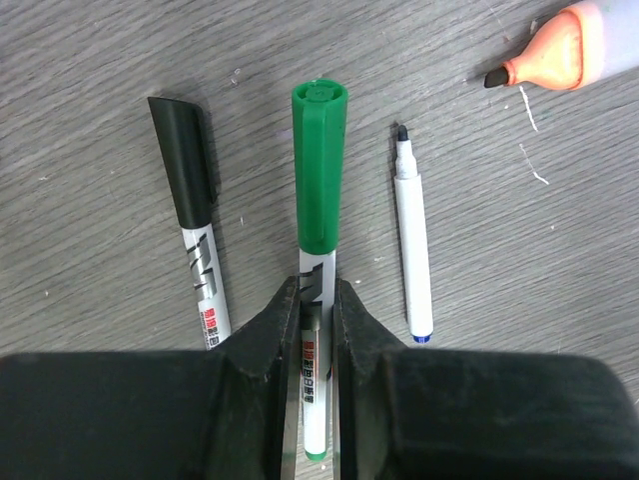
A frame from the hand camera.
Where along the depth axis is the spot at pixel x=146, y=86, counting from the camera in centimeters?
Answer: 11.9
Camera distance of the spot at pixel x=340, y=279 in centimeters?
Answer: 14.9
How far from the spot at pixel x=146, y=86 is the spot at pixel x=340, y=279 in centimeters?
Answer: 9.2
